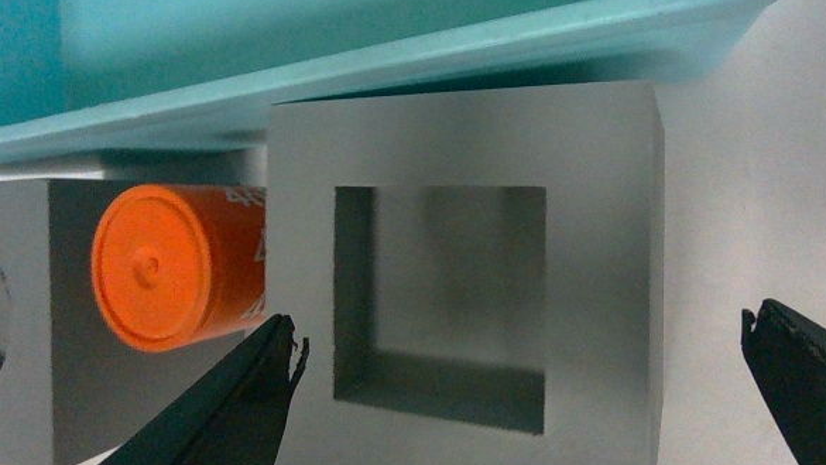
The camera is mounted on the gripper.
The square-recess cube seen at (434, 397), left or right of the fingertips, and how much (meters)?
Estimate: 0.013 m left.
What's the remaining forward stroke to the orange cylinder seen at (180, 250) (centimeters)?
5.2 cm from the fingertips.
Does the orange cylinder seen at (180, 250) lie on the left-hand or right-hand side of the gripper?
Left, I think.
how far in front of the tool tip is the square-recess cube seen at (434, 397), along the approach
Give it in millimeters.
18 mm in the pointing direction.
